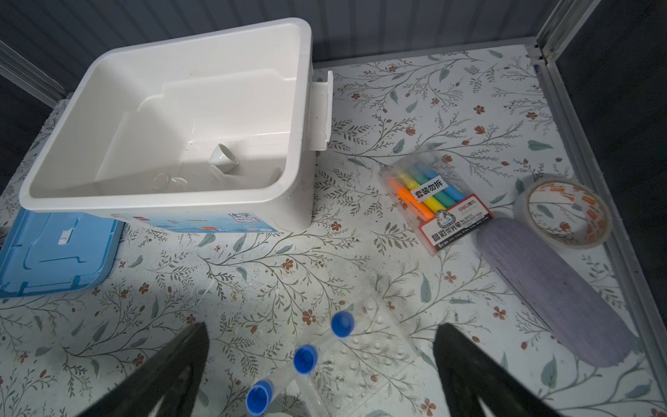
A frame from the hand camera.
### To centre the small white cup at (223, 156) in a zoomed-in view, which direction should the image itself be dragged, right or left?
right

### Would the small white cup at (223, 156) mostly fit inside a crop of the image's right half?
no

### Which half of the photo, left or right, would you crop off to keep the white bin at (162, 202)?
right

